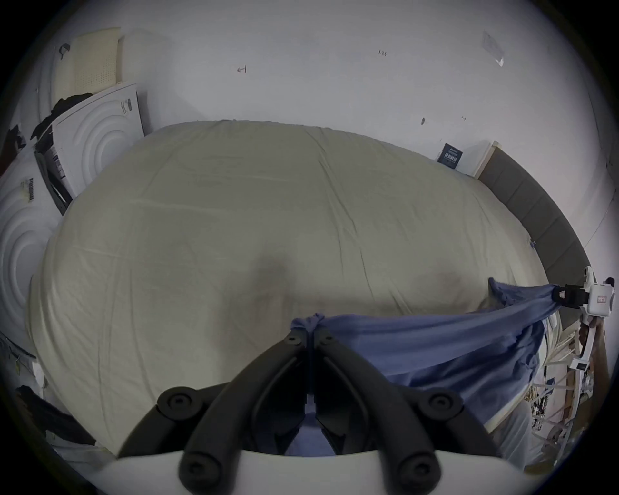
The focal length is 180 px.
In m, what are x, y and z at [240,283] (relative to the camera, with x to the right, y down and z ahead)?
(-0.091, 0.046, 0.229)

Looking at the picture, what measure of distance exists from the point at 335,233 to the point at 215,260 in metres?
0.196

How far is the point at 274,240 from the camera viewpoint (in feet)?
0.914

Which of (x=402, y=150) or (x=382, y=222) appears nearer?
(x=382, y=222)

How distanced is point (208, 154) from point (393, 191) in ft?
1.724

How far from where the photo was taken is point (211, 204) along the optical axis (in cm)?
30.6

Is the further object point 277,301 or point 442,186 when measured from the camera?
point 442,186

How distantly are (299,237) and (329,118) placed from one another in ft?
2.717

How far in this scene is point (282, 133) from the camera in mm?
600

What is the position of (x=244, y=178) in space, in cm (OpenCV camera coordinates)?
(-14.3, -15.3, 36.8)

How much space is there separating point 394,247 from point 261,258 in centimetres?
23.0

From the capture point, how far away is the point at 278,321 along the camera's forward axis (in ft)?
0.683

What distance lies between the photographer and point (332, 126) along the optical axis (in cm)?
82.0

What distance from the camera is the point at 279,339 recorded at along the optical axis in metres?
0.195

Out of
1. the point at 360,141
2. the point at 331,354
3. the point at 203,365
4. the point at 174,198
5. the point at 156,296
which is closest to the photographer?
the point at 331,354

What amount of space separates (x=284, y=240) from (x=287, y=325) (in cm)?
13.0

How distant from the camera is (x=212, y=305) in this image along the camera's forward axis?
204 millimetres

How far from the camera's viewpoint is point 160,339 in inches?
6.32

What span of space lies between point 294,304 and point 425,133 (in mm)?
1173

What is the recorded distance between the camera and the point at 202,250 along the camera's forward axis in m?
0.246

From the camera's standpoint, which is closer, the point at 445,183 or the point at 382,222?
the point at 382,222

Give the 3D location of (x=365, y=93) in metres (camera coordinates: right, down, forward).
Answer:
(0.277, -0.773, 0.676)

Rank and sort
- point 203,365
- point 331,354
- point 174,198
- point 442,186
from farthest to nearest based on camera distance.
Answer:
point 442,186
point 174,198
point 203,365
point 331,354
